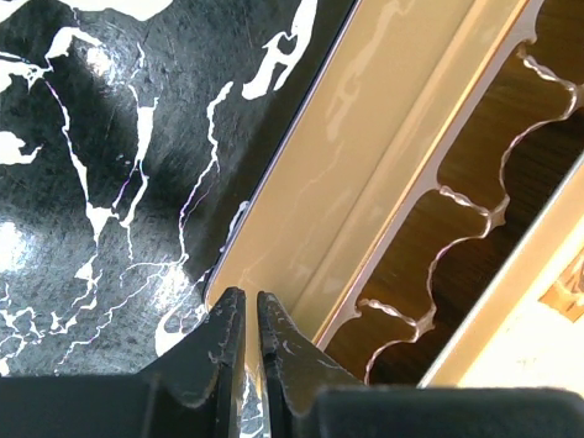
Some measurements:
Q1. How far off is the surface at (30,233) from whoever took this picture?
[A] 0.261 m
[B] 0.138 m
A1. B

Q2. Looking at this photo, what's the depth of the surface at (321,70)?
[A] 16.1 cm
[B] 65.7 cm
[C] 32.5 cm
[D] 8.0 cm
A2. A

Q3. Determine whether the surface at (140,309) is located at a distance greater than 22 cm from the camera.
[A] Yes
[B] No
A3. B

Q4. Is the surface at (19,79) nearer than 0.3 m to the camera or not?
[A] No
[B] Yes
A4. B

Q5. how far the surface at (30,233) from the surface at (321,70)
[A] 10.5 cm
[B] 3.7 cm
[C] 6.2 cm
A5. A

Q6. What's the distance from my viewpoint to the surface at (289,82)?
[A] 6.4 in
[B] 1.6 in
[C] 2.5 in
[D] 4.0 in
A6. A

